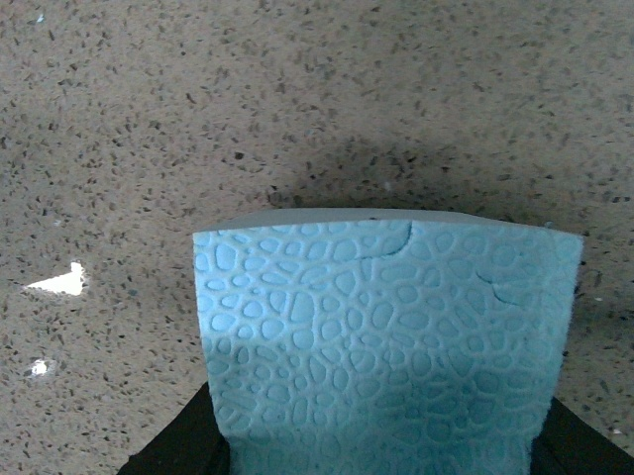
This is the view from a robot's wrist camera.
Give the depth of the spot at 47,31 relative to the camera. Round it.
Estimated at 13 centimetres.
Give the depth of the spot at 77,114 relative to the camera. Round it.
Estimated at 13 centimetres.
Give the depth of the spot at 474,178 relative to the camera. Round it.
Estimated at 12 centimetres.
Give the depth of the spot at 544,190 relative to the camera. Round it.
Estimated at 11 centimetres.
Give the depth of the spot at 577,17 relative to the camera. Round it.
Estimated at 11 centimetres.
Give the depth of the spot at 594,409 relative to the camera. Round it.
Estimated at 12 centimetres.
